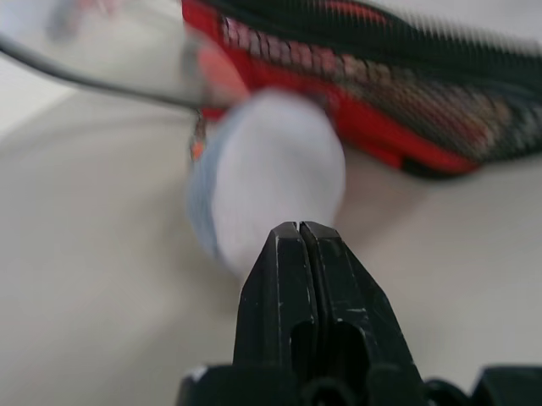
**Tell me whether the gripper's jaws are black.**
Yes, the gripper's jaws are black.

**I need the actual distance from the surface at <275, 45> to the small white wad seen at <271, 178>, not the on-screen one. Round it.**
0.05 metres

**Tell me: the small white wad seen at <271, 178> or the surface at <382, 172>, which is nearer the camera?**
The small white wad seen at <271, 178>

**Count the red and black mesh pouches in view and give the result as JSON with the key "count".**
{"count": 1}

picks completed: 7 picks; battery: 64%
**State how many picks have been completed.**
7 picks have been completed.

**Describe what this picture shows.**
A black gripper points toward a blurry, rounded white and light blue object on a pale surface, with a red and black zippered mesh pouch and a dark cord behind it.

